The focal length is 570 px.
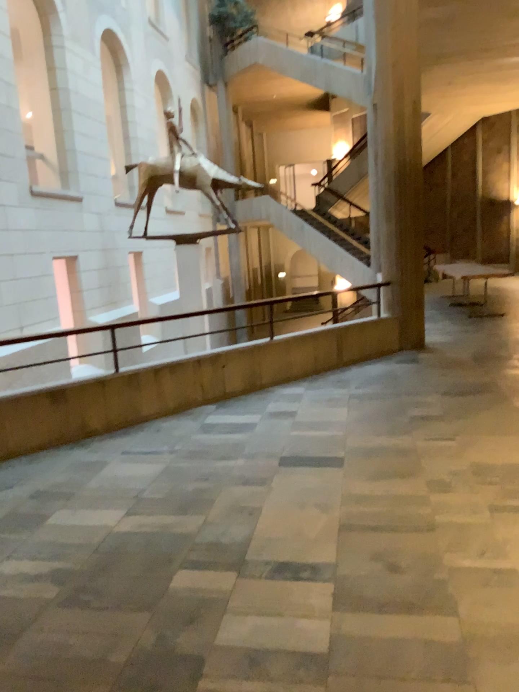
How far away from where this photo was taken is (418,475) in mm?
3645

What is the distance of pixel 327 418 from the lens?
15.9 ft

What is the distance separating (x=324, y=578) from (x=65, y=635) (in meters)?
1.13

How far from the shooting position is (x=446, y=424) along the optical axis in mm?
4523

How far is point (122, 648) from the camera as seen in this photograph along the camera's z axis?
2234 millimetres

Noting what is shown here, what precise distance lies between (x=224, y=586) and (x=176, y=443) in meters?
2.03

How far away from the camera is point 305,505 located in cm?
335

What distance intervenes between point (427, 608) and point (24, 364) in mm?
3668

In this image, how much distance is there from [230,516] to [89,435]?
2.08m

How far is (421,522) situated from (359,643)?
102 cm

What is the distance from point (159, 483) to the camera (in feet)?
12.4

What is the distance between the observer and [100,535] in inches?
124

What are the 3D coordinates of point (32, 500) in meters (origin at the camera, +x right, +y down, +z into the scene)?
(-1.46, 1.00, 3.65)

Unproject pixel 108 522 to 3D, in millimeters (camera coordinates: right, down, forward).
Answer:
(-878, 1024, 3293)

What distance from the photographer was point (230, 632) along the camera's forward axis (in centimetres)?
229

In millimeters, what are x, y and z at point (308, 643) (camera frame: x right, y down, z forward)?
(183, 1151, 2199)

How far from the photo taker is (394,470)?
3.75 m

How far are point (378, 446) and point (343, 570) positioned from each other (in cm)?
162
